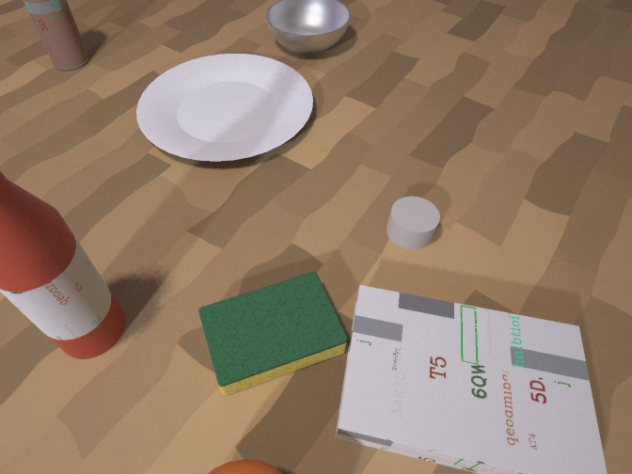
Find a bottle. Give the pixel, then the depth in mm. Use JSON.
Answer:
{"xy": [12, 234], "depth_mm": 244}

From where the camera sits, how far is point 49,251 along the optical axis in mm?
264

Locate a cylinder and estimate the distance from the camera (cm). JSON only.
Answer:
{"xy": [412, 222], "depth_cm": 43.5}

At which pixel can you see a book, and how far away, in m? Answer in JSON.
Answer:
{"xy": [468, 387], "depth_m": 0.336}

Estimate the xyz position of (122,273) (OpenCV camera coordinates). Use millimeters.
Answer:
(-192, 36, 416)

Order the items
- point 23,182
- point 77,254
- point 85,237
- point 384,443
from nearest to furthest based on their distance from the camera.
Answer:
point 77,254 → point 384,443 → point 85,237 → point 23,182

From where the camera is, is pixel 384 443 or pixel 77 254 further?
pixel 384 443

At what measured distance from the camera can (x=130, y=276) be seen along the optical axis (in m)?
0.415

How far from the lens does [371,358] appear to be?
345mm

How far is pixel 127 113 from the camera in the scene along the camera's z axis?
1.863ft

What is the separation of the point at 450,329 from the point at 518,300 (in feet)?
0.318

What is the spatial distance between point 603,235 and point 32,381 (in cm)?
55.7

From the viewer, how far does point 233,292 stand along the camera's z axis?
41.0 cm

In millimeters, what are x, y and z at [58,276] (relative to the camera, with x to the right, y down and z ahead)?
(-174, 26, 279)

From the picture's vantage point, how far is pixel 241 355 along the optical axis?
34.3cm

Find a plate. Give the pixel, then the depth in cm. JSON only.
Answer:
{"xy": [225, 107], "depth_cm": 57.5}

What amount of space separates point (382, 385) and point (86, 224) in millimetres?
344

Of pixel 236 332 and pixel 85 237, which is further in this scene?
pixel 85 237

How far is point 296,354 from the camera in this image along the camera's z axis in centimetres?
34.6

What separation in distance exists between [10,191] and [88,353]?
0.170 meters

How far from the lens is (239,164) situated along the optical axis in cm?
51.6
